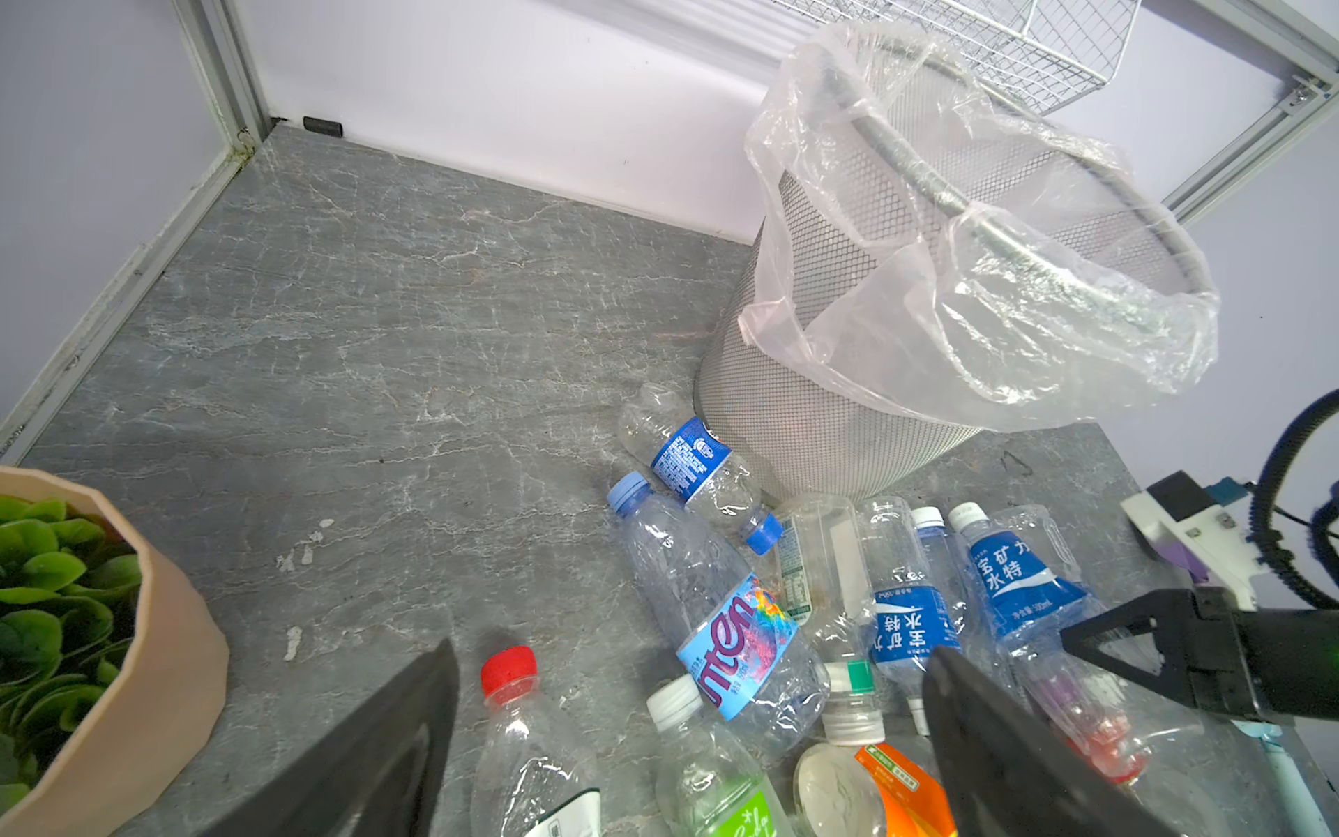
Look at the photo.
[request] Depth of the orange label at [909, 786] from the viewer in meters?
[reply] 0.297
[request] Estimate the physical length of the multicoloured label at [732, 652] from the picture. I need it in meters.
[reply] 0.078
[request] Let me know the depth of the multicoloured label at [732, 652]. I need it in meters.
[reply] 0.303
